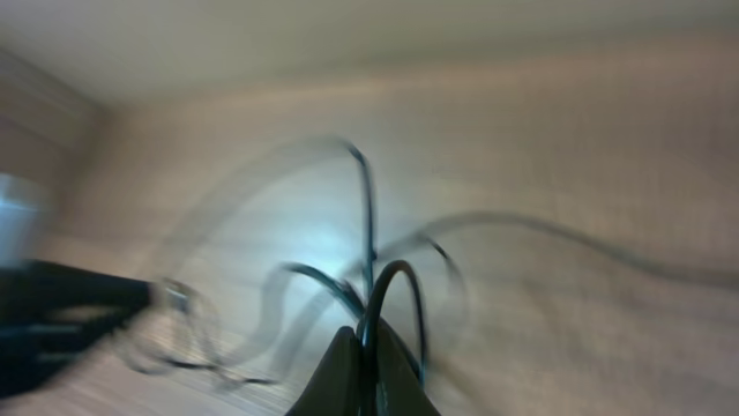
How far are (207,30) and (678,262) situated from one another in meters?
0.550

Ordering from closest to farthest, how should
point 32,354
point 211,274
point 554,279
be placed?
point 32,354, point 554,279, point 211,274

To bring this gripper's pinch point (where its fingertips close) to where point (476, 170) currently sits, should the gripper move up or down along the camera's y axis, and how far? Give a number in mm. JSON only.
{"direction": "up", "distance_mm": 70}

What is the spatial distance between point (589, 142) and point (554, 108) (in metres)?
0.048

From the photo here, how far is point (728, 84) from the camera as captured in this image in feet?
0.959

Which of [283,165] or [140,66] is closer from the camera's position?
[283,165]

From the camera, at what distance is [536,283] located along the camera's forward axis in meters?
0.302

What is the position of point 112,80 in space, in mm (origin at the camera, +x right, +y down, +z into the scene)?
(-460, -230, 674)

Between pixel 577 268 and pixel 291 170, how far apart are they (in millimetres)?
332

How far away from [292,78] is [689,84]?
441 mm

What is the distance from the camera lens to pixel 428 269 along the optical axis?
0.347 metres

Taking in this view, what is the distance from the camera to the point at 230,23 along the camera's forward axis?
457 mm

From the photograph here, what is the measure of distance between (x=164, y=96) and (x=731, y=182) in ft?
2.546

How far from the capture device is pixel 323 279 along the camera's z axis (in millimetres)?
395

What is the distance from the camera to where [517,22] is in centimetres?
35.2

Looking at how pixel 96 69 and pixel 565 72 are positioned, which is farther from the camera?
pixel 96 69

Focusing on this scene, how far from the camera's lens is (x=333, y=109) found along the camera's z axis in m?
0.482

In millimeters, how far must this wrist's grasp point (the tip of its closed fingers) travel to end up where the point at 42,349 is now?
221

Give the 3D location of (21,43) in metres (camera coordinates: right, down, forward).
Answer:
(-0.582, -0.277, 0.628)

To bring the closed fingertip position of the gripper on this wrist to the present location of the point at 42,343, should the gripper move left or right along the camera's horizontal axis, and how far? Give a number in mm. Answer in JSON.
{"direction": "left", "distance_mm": 182}

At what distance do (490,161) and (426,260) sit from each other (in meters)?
0.113

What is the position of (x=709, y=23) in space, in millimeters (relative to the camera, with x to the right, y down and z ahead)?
(282, -150, 305)

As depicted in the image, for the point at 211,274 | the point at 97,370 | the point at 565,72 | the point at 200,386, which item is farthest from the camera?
the point at 97,370

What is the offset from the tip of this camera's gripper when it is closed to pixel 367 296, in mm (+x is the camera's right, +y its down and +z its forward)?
(2, 52, 270)

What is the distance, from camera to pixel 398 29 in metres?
0.398

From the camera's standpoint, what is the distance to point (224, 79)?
579 mm

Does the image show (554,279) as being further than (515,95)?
No
